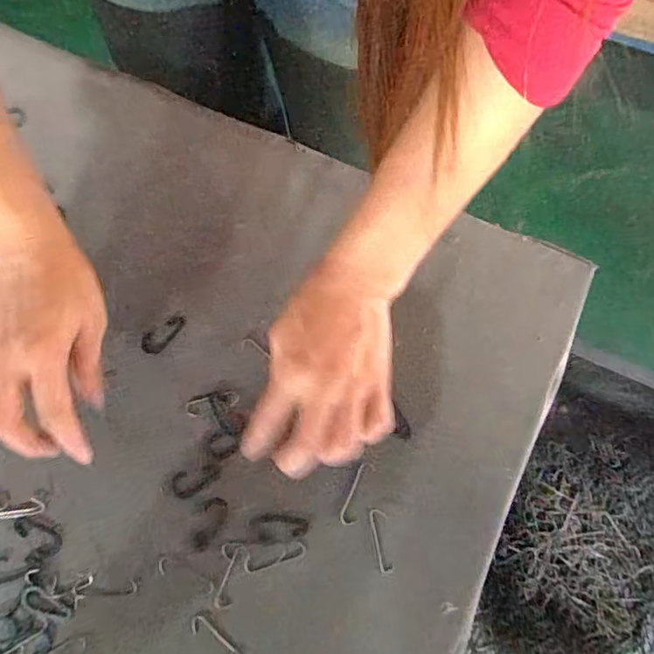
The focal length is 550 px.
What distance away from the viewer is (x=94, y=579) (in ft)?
1.24

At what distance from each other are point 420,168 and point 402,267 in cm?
6.1

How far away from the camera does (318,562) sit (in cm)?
37.6

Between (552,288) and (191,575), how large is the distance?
1.088 feet

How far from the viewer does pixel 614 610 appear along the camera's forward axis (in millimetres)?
461

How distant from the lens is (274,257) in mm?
427

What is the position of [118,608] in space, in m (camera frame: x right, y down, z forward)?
(-0.142, 0.192, 0.374)

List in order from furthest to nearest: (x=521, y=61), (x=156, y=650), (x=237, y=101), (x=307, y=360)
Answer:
1. (x=237, y=101)
2. (x=156, y=650)
3. (x=307, y=360)
4. (x=521, y=61)

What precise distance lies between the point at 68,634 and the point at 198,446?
14.8cm

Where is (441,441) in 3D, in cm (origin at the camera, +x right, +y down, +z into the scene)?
(8.2, 8.2, 39.4)

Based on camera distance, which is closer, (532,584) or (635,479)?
(532,584)

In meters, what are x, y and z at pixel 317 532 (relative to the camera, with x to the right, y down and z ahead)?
(-0.006, 0.142, 0.380)

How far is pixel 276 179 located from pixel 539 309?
8.93 inches

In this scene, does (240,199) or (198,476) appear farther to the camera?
(240,199)

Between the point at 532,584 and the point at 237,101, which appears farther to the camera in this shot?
the point at 237,101

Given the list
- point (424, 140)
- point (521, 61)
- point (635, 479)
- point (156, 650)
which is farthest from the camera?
point (635, 479)

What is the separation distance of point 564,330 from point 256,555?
274 mm

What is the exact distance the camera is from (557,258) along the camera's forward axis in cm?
41.5

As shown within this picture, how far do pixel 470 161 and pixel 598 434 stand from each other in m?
0.38

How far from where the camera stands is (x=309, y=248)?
429 millimetres

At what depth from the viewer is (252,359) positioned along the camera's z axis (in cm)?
40.9

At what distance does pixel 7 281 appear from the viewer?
33.1cm

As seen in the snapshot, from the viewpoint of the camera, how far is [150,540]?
38.5 cm
